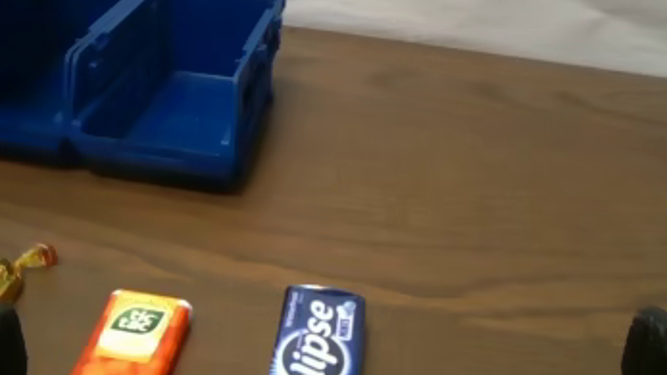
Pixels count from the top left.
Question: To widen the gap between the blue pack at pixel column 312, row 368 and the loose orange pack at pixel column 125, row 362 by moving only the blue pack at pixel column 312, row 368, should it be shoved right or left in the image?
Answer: right

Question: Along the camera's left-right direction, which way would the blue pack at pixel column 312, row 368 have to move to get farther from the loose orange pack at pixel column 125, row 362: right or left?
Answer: right

